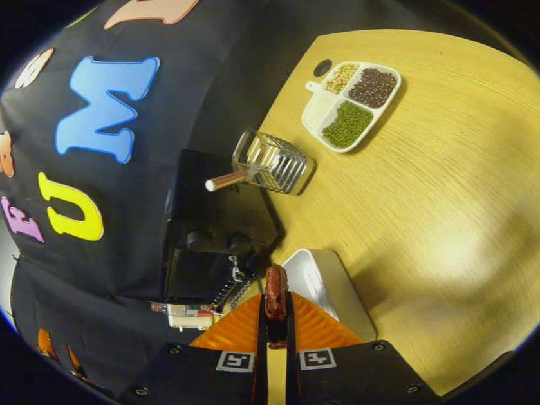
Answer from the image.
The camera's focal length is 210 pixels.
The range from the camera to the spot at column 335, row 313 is 15 centimeters.
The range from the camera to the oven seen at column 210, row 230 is 29 centimeters.
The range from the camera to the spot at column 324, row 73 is 31 centimeters.
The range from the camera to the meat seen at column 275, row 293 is 10 centimeters.
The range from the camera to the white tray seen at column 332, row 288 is 18 centimeters.
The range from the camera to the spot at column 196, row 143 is 53 centimeters.
